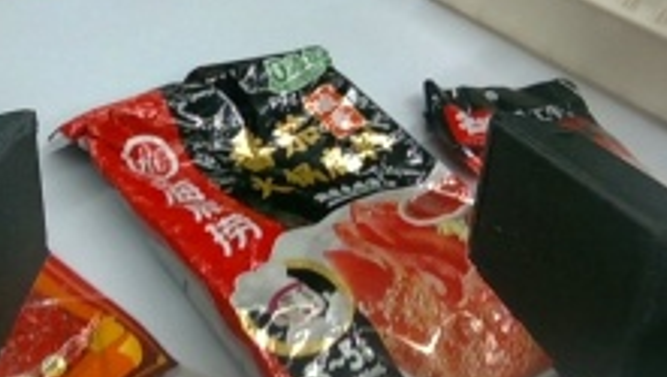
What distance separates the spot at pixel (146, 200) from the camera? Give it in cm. Approximately 25.6cm
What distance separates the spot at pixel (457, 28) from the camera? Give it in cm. Approximately 46.4cm
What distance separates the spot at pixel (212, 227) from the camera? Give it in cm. Approximately 24.6cm
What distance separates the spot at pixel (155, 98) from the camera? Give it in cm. Approximately 30.5cm
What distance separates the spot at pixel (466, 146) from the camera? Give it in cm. Approximately 35.2cm
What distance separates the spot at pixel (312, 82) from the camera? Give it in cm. Approximately 34.0cm
